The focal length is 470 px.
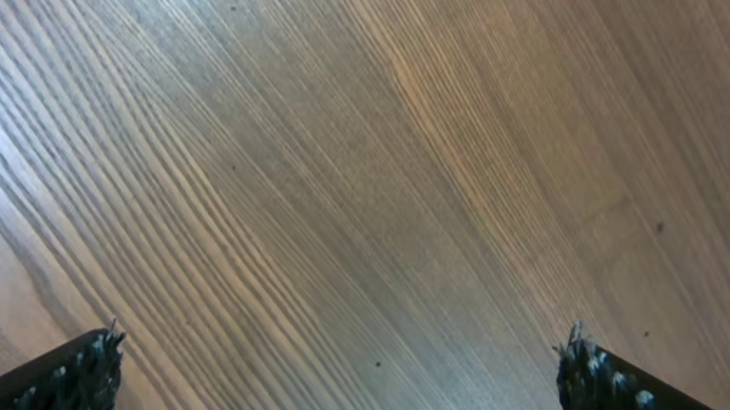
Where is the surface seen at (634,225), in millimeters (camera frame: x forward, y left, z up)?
(333, -189, -14)

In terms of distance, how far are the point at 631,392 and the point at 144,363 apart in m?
0.281

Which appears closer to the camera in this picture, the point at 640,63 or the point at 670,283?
the point at 640,63

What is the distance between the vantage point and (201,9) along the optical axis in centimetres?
25.0

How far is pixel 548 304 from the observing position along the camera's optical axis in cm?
33.1

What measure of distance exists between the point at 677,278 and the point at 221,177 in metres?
0.331

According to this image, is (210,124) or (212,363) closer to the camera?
(210,124)

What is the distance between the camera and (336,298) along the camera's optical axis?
29.9 cm

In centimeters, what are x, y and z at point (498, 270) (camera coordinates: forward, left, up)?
(31.8, -8.9, -4.4)

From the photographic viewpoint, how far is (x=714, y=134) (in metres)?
0.332

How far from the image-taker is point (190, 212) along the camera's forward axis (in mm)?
270

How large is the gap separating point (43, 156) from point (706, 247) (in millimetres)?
444

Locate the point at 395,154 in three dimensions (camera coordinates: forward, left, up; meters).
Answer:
(0.288, -0.018, 0.031)

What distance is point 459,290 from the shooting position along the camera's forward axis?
315mm

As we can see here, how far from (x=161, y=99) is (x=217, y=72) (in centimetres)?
3.5

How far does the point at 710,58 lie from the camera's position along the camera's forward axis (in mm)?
320

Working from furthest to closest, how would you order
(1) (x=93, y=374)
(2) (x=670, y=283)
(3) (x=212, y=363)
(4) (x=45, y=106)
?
(2) (x=670, y=283) → (3) (x=212, y=363) → (4) (x=45, y=106) → (1) (x=93, y=374)

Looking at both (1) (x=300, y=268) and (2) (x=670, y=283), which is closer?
(1) (x=300, y=268)

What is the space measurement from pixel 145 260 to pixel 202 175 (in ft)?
0.201

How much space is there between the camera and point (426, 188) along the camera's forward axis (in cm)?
29.7

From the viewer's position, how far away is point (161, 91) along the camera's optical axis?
0.834 ft

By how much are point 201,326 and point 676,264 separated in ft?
1.100

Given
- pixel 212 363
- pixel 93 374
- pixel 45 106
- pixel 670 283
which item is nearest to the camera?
pixel 93 374
